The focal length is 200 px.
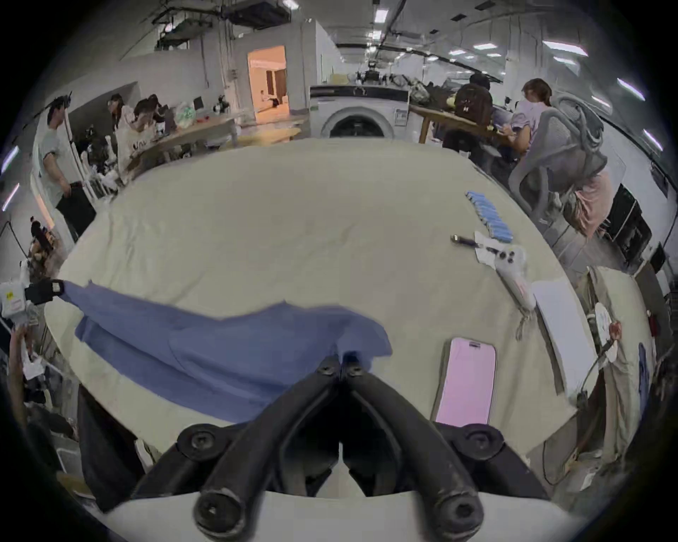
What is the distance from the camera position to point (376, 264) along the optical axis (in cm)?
30.9

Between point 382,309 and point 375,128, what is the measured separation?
1227mm

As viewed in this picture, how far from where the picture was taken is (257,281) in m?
0.287

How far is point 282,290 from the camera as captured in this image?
278mm

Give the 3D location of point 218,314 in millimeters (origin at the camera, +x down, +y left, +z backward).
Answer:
(61, 172, -250)

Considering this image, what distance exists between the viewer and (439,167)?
60.5cm

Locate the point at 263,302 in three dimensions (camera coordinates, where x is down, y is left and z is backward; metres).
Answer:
(0.044, 0.105, -0.265)

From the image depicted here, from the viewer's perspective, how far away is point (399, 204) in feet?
1.380

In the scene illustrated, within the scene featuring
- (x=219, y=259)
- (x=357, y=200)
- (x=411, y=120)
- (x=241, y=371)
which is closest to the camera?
(x=241, y=371)

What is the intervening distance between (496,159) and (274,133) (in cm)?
176.1

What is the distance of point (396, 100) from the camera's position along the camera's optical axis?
0.858m

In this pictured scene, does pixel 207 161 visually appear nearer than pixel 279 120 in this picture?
Yes

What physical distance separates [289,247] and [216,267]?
0.134m

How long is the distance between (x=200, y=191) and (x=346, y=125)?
38.32 inches

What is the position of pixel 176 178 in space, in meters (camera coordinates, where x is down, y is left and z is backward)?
(-0.406, 0.713, -0.626)

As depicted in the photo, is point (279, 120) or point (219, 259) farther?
point (279, 120)

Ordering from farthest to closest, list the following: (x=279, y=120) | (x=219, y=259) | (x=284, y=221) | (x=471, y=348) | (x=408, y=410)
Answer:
(x=279, y=120) > (x=284, y=221) > (x=219, y=259) > (x=471, y=348) > (x=408, y=410)

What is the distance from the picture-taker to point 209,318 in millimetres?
246

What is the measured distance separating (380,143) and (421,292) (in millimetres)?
785

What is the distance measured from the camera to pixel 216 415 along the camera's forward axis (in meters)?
0.157

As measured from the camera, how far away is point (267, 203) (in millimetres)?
423

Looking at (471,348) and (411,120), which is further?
(411,120)
